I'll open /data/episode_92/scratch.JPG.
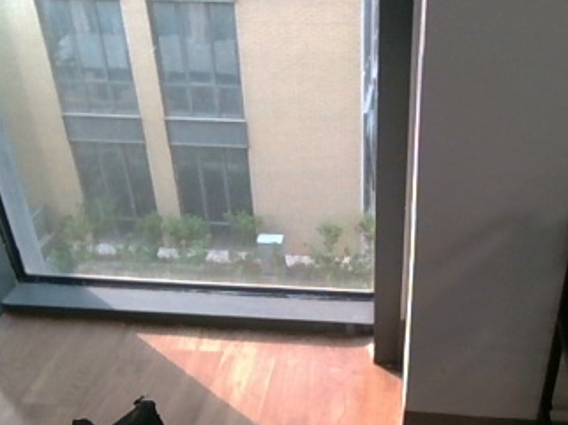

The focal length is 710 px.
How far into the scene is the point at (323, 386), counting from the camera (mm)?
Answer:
1143
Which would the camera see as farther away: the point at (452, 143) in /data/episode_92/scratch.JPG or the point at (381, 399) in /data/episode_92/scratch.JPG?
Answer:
point at (381, 399) in /data/episode_92/scratch.JPG
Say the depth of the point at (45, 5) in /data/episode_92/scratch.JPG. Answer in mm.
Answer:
1263
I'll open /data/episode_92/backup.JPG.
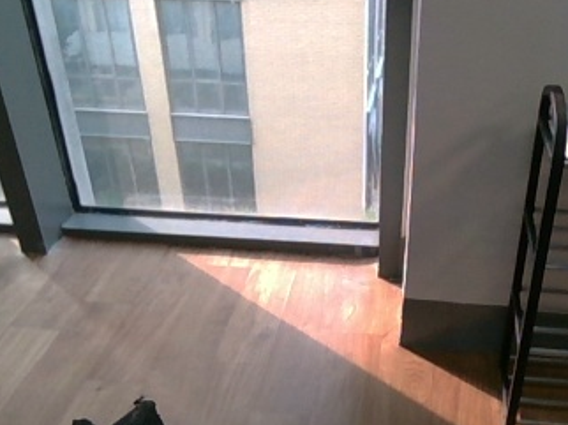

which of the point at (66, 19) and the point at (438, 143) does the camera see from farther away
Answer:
point at (66, 19)
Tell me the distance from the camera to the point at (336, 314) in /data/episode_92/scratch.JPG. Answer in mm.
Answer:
1334
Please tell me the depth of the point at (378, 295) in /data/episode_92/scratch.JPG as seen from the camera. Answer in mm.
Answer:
1114
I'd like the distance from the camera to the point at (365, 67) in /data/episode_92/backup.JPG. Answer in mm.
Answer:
1480
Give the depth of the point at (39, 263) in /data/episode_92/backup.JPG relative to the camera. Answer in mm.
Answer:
1612
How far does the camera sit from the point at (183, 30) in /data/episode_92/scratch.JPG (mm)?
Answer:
1221
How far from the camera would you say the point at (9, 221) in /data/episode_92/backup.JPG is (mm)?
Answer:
1787
